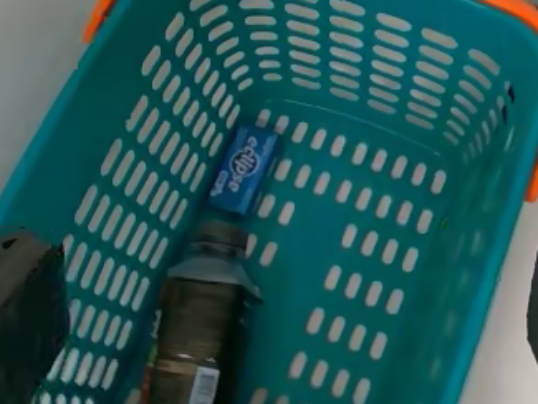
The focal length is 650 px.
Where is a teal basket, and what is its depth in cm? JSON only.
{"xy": [403, 78], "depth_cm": 49.6}
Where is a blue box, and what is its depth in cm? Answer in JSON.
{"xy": [249, 156], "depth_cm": 53.8}
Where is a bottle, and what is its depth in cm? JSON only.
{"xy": [207, 292], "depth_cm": 45.7}
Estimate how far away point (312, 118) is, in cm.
57.2
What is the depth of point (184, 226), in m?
0.524
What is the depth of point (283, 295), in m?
0.524
